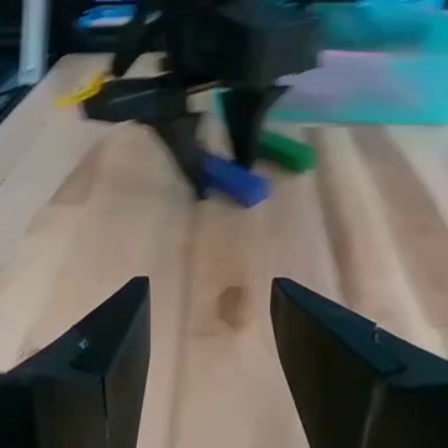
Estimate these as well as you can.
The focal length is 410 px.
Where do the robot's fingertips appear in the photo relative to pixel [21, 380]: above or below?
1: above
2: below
1
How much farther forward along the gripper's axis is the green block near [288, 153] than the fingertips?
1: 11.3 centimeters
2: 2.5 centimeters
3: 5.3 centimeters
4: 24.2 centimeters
4
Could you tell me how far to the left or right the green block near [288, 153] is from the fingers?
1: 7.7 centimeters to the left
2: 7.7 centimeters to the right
2
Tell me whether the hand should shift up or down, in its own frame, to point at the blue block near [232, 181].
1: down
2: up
1
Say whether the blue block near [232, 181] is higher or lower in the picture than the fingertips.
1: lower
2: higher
2
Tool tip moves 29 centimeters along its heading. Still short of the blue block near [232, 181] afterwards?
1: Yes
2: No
2
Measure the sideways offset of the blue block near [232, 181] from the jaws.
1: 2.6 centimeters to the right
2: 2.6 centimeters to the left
1
